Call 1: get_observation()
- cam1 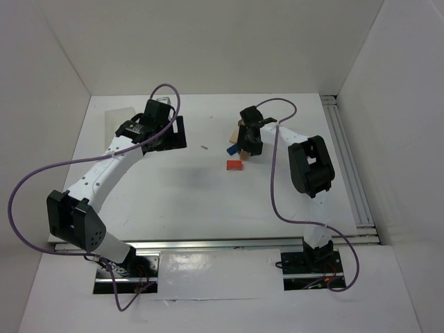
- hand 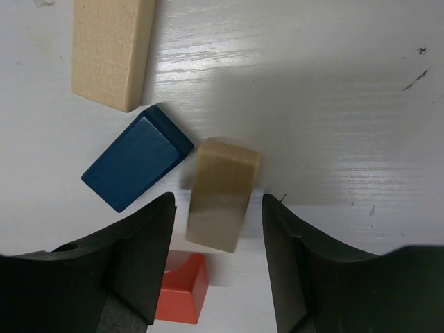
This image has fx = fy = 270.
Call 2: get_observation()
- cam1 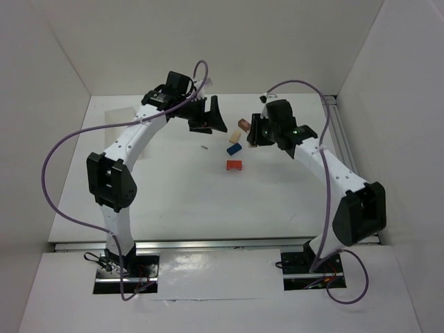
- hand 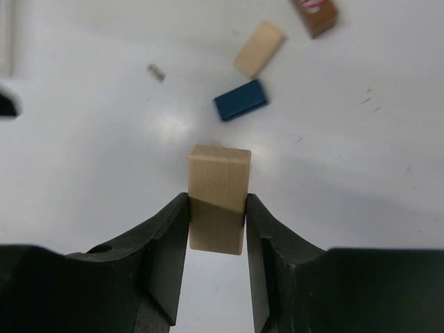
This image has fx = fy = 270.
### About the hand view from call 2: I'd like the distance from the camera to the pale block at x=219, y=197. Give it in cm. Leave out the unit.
13.3

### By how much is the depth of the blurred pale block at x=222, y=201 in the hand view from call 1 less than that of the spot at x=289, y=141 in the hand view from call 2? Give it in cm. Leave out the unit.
17.9

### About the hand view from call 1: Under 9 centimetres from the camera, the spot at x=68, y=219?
No.

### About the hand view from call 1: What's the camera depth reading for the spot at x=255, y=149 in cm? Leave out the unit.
13.9

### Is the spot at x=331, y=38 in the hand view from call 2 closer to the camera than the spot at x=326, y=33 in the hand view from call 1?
No.

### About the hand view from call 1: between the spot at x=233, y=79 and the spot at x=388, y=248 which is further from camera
spot at x=388, y=248

